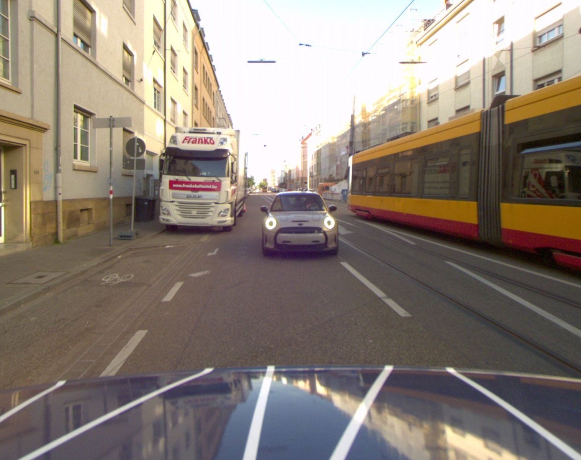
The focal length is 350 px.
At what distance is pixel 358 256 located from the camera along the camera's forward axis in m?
8.53

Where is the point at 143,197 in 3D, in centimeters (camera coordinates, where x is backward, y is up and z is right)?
(-1570, 154, -688)

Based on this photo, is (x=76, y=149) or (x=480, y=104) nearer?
(x=76, y=149)

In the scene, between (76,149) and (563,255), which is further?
(76,149)

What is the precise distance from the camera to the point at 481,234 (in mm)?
8028

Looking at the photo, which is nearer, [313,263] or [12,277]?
[12,277]

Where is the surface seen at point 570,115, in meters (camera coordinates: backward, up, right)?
(-5.69, 1.86, 4.47)

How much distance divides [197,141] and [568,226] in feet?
32.0

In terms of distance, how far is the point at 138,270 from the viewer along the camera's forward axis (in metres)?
7.13

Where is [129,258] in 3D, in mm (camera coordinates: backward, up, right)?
(-8287, -653, -3891)

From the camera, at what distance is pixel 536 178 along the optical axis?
21.1 ft

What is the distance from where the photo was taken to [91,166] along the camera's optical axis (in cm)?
1081

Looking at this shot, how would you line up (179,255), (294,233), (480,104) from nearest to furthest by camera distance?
(294,233) → (179,255) → (480,104)

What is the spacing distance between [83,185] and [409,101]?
2819 centimetres

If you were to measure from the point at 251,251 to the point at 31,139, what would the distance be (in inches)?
232

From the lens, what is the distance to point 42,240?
27.2 feet

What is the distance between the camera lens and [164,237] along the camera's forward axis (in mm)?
11794

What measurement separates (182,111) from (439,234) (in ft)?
65.5

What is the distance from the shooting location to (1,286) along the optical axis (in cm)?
550

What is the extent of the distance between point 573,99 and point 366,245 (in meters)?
5.54

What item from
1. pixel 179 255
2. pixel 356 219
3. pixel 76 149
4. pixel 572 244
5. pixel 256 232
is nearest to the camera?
pixel 572 244

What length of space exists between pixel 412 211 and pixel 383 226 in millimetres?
3567

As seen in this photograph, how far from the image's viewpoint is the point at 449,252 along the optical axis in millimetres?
9037
